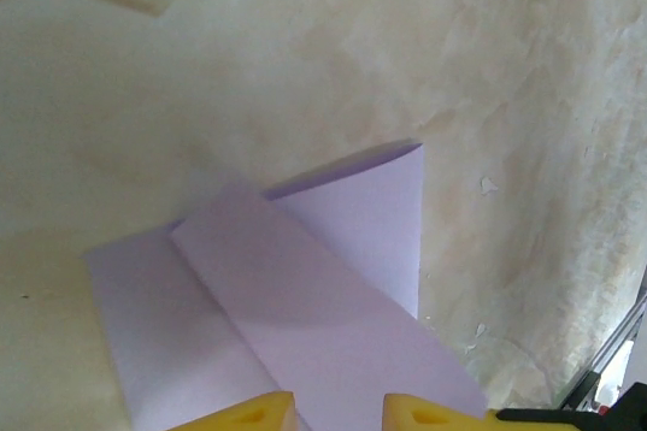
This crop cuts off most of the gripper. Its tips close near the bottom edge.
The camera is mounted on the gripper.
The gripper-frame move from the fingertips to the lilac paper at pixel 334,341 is 0.1 cm to the left, 0.0 cm up and 2.3 cm forward.
